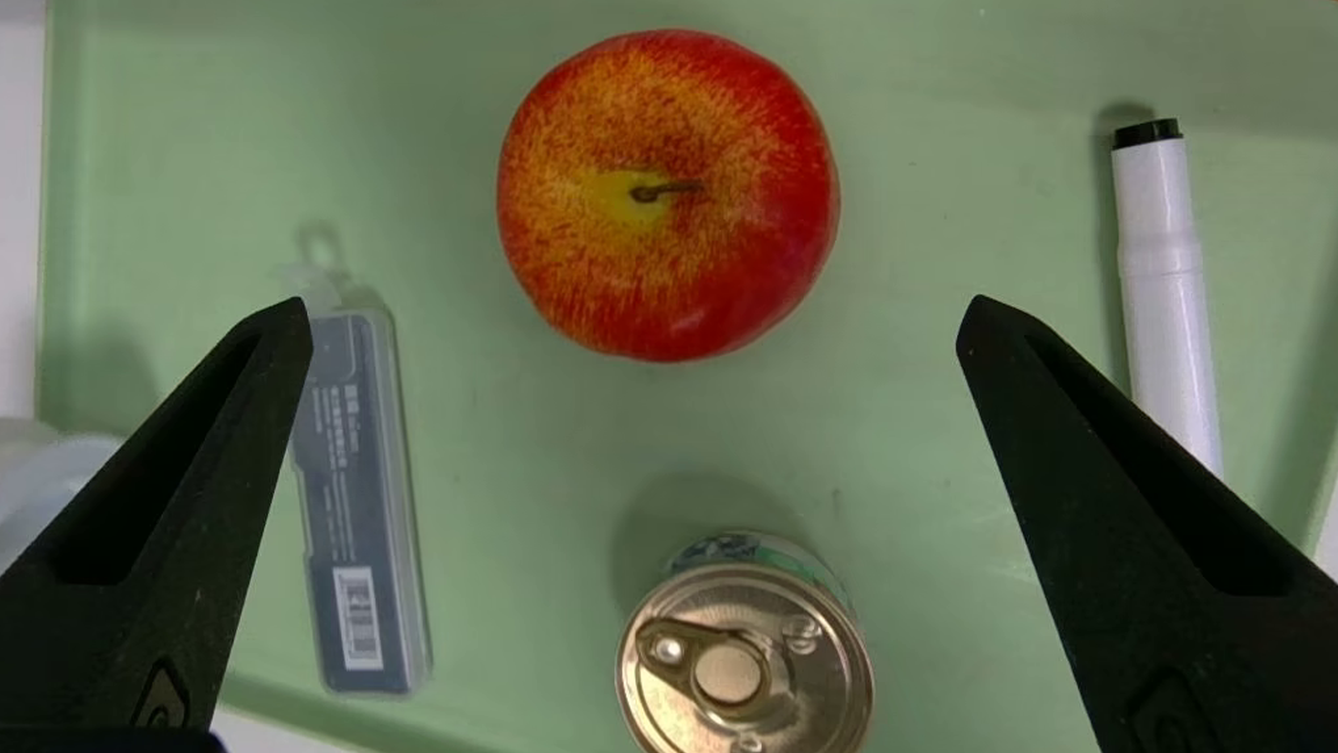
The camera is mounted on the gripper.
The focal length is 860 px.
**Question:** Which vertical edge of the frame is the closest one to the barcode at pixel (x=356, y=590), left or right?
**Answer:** Left.

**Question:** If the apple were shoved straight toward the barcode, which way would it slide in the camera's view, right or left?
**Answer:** Left.

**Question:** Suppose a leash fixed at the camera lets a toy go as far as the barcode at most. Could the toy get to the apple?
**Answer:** Yes.

